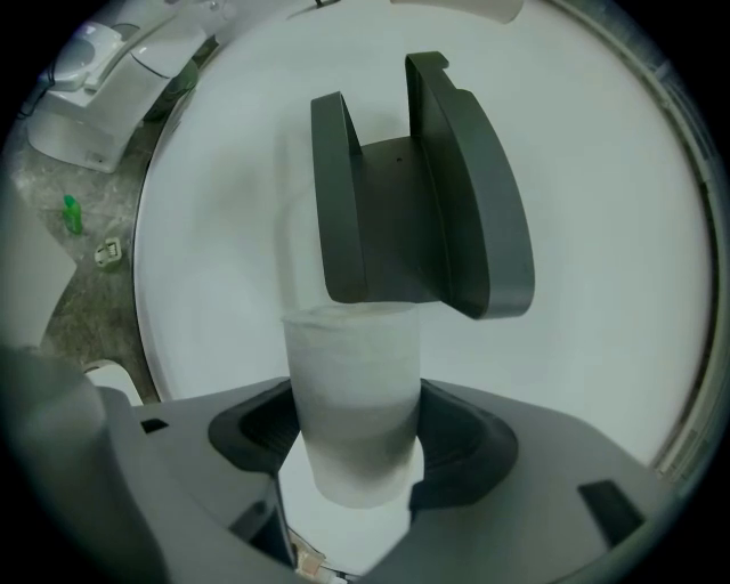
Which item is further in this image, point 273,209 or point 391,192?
point 273,209

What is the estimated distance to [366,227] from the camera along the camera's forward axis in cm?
15.7

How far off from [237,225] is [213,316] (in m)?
0.150

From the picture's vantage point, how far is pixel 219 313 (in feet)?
0.720

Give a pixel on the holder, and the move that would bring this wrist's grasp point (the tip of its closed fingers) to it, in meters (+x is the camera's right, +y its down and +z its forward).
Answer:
(411, 204), offset (0.050, -0.135, 0.041)

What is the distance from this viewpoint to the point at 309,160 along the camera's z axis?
0.173 metres

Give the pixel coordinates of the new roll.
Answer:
(351,381)

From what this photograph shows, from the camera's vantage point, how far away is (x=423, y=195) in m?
0.144

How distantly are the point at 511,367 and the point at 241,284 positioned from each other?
0.333 m

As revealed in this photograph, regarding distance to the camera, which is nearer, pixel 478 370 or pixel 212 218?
pixel 478 370

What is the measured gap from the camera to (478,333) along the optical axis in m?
0.140

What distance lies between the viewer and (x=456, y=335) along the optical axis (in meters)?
0.145

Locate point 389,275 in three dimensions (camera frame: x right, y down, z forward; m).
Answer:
(0.023, -0.015, 0.156)

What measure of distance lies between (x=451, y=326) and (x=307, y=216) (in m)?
0.186

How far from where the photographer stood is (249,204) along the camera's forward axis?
197 millimetres

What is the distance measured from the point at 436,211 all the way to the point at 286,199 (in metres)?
0.168

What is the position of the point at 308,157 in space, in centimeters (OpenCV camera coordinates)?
(-6.9, -16.4, 17.3)

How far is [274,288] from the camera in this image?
7.47 inches

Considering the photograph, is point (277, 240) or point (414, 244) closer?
point (414, 244)
